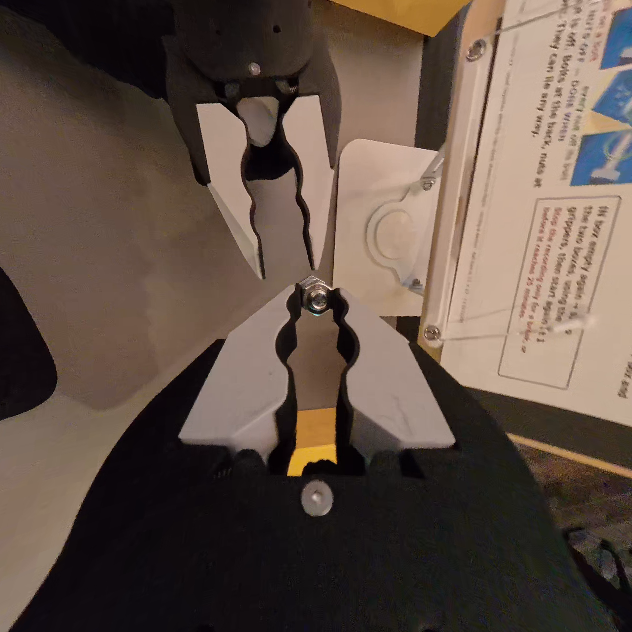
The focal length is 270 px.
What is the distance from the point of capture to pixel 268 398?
73mm

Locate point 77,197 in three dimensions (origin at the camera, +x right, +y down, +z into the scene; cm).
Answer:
(-25.2, -12.6, 28.1)

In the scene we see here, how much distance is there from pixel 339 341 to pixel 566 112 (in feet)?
0.68

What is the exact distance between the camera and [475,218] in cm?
19.3

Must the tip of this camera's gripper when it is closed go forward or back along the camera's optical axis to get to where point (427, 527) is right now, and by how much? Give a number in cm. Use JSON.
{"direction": "back", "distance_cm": 10.7}

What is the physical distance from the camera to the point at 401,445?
0.206ft

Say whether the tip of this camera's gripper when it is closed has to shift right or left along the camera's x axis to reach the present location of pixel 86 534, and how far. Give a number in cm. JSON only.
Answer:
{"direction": "left", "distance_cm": 4.2}

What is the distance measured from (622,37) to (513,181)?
83 millimetres

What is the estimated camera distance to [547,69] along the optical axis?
0.17 meters

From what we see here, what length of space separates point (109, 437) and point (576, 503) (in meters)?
2.65

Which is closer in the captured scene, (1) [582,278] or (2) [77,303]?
(1) [582,278]

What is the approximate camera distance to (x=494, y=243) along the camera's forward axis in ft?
0.62

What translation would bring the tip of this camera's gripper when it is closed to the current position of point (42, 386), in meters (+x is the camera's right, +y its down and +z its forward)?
(-0.304, 0.093, 0.142)

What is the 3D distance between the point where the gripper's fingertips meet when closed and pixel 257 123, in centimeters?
12.8

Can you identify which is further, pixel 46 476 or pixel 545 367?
pixel 46 476

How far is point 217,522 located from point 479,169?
0.24m

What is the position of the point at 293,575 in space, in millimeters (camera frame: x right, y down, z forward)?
(-3, 40, 41)

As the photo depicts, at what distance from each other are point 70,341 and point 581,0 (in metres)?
0.51

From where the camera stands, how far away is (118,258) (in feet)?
0.98

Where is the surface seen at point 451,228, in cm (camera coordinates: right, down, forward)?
(9.7, -6.2, 19.0)

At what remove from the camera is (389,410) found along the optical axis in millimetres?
71

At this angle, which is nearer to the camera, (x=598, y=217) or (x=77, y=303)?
(x=598, y=217)

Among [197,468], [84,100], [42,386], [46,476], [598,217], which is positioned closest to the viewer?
[197,468]

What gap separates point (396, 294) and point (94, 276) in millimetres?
376

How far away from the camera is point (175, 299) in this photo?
1.055 ft

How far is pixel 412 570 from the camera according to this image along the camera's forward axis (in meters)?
0.04

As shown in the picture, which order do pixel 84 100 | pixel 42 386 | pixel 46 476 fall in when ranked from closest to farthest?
pixel 84 100 < pixel 42 386 < pixel 46 476
